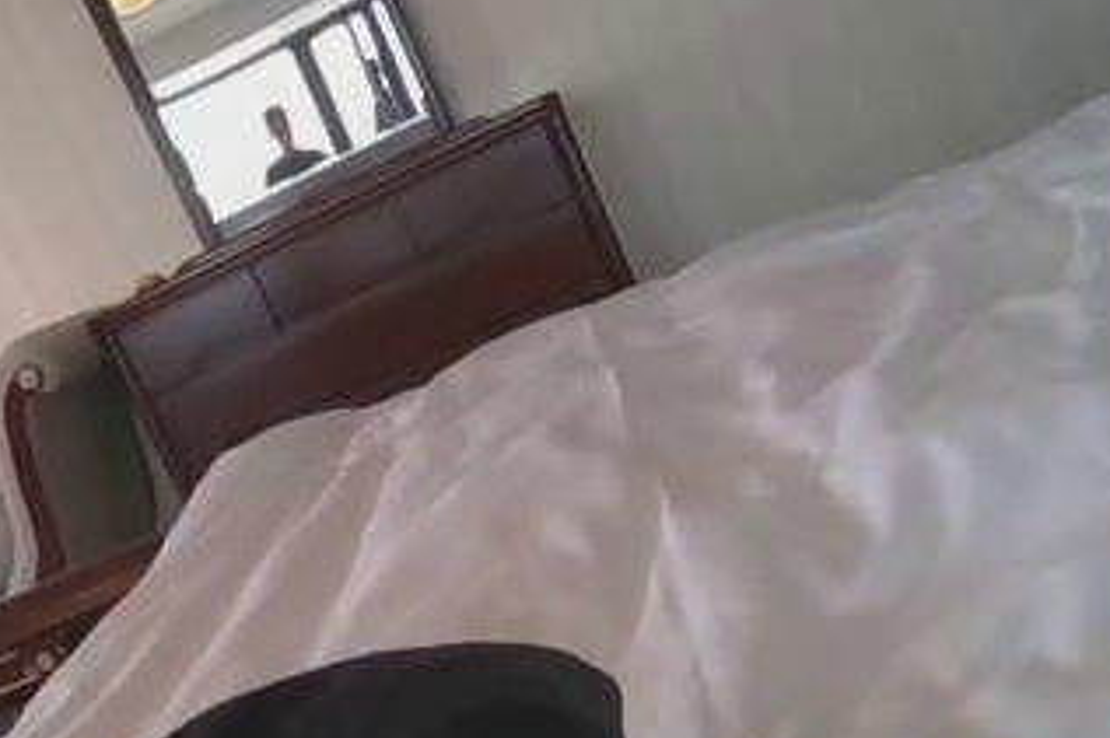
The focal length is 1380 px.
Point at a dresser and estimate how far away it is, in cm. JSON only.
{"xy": [474, 236], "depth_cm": 298.9}
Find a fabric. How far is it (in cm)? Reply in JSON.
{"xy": [1013, 526], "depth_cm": 54.9}
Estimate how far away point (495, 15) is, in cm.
329.8
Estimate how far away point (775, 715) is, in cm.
50.1
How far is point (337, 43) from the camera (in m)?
3.324
